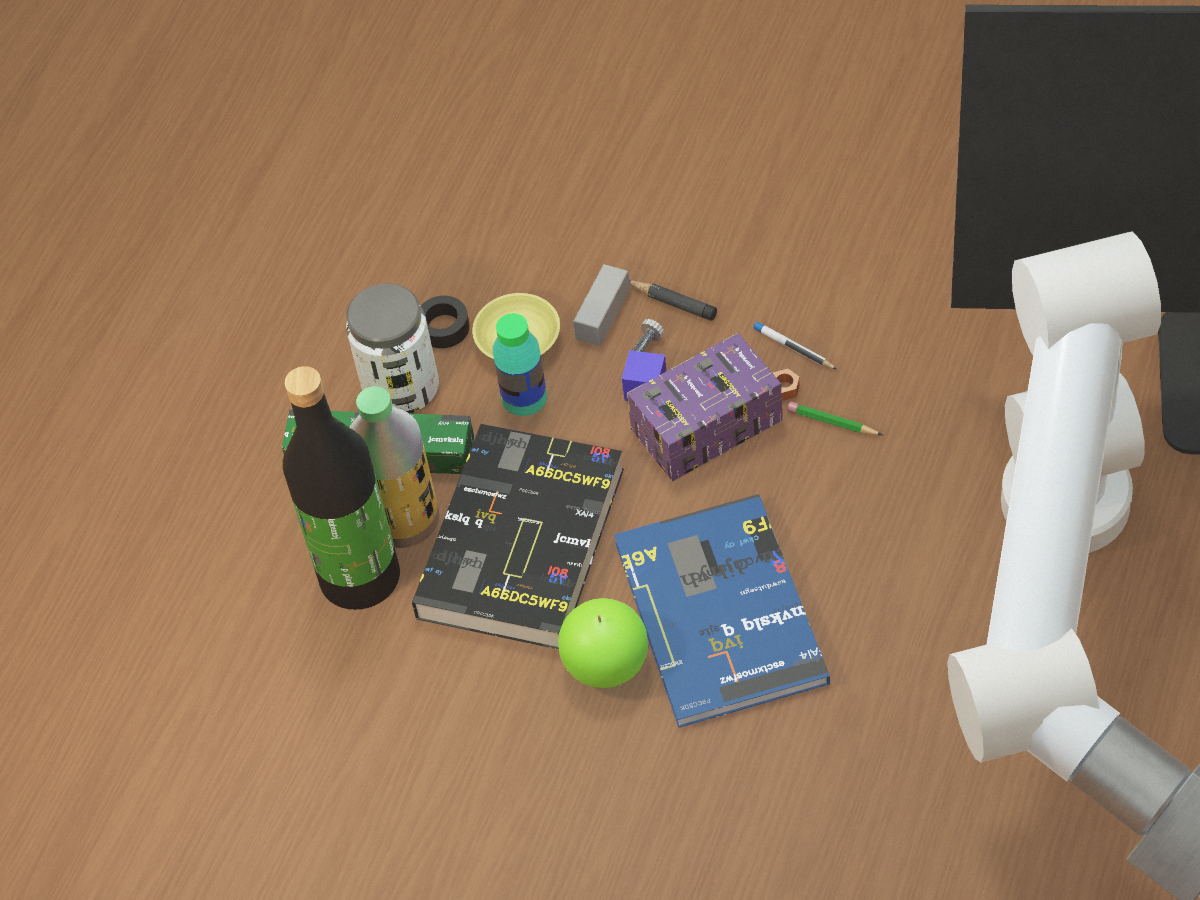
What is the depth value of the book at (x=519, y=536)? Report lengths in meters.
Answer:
2.4
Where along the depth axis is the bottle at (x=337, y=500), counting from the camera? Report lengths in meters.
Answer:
2.2
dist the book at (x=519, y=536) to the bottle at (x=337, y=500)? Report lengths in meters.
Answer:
0.2
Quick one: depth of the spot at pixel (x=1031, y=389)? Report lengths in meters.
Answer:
2.1
